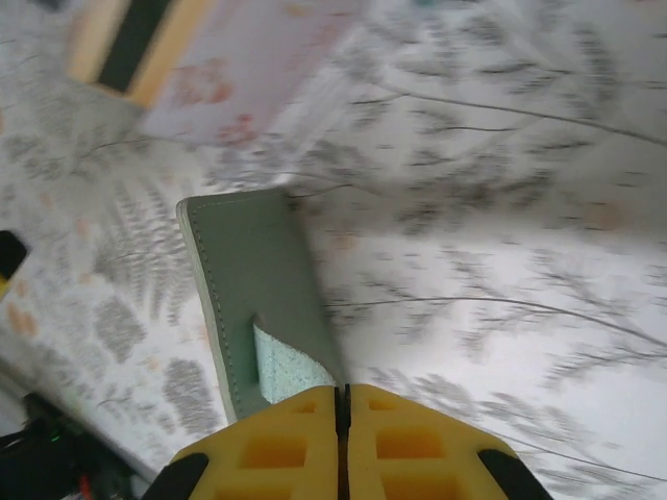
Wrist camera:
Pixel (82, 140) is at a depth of 29.0 cm.
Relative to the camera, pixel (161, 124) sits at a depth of 15.9 cm.
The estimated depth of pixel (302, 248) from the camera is 19.1 cm.
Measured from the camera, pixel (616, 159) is 12.1 cm away.
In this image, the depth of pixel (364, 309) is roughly 18.3 cm.
